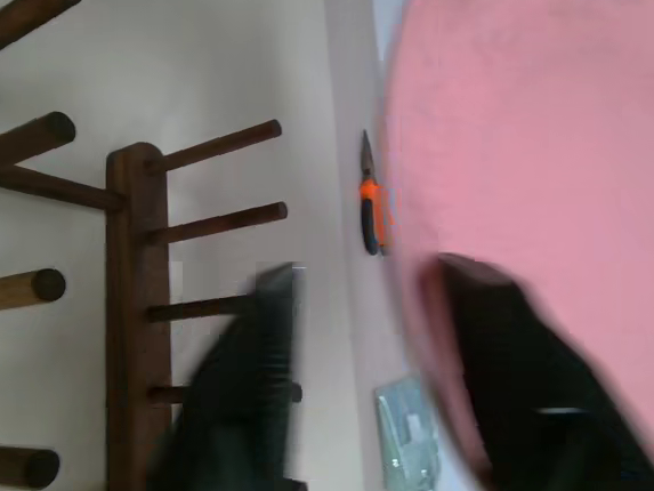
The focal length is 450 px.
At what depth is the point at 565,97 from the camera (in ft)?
0.46

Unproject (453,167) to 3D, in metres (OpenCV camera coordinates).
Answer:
(0.033, -0.020, 0.116)

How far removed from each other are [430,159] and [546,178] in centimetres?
4.6

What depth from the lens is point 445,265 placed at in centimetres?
9.0

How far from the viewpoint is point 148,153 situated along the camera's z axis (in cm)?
21.7

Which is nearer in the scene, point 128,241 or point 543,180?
point 543,180

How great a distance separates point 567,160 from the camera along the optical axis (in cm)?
13.8

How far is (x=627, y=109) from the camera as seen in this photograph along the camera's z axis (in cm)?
14.9

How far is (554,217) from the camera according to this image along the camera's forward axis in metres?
0.13

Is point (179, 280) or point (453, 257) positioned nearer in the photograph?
point (453, 257)

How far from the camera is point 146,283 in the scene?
0.21 metres

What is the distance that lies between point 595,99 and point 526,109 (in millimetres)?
30

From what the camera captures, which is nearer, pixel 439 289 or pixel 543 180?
pixel 439 289

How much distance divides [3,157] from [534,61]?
0.488 ft

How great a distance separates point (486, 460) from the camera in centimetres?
7.3

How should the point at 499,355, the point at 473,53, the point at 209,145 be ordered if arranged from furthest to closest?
the point at 209,145 → the point at 473,53 → the point at 499,355

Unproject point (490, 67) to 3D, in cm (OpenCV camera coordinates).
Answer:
(4.6, -5.0, 12.6)

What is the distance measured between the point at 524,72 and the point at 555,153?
2.6 cm

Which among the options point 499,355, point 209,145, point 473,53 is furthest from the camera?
point 209,145

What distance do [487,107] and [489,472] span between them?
3.70 inches

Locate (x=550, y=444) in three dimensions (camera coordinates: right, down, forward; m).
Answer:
(0.032, 0.029, 0.064)

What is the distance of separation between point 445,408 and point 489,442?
11 millimetres

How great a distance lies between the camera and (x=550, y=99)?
138 mm
